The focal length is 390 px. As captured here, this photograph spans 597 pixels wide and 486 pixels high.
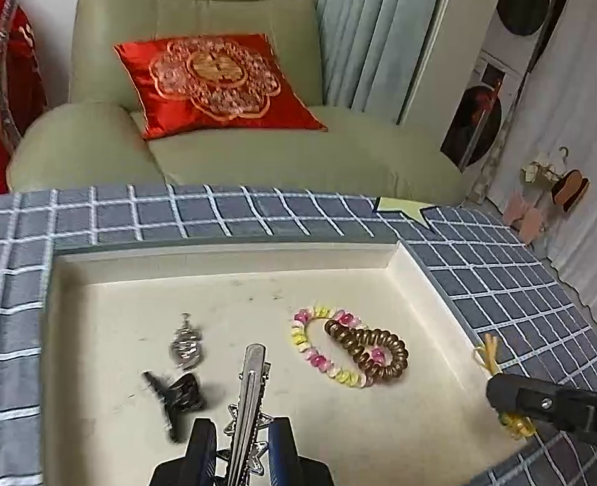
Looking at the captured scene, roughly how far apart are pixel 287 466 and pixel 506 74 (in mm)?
2213

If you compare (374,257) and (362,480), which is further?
(374,257)

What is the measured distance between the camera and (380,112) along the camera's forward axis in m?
1.213

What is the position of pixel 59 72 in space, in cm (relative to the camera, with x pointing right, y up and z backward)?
(-85.1, 70.7, -117.5)

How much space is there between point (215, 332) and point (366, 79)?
3.796 ft

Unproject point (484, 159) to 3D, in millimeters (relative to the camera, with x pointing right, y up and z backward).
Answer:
(1112, 543, -2107)

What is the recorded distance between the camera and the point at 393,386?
0.250m

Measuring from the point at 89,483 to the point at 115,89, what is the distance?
39.10 inches

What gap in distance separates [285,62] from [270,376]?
112.7cm

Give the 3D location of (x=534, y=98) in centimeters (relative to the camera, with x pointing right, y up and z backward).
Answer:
(148.7, 98.5, -200.4)

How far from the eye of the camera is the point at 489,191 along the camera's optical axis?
2.375 metres

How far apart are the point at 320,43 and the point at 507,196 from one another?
1.631 meters

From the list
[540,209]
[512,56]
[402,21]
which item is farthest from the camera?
[540,209]

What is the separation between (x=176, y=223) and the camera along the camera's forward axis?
34.4 centimetres

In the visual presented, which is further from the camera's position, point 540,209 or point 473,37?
point 540,209

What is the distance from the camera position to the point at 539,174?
1.889m

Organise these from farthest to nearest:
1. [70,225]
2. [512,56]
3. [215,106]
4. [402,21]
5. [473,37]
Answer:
[512,56] → [473,37] → [402,21] → [215,106] → [70,225]

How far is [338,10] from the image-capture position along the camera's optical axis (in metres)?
1.196

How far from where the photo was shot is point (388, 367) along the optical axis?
0.787ft

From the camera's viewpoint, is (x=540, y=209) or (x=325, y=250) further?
(x=540, y=209)

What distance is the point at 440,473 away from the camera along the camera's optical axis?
205 mm

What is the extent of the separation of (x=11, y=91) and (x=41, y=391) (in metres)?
1.085

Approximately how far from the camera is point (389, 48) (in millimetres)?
1091
